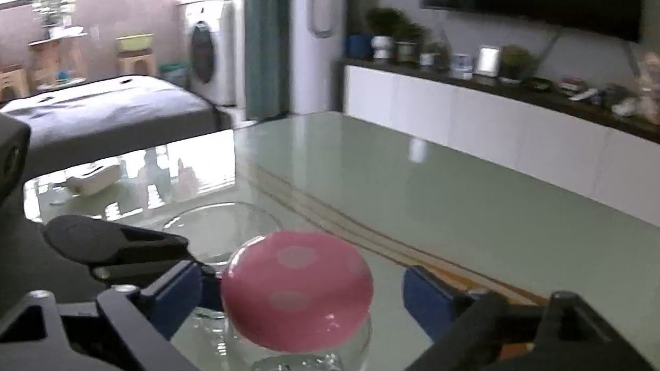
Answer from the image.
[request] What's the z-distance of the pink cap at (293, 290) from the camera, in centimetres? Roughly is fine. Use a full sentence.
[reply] Seen from the camera, the pink cap at (293, 290) lies at a depth of 15 centimetres.
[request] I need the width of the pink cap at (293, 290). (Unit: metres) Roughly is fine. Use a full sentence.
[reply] The span of the pink cap at (293, 290) from edge to edge is 0.06 metres.
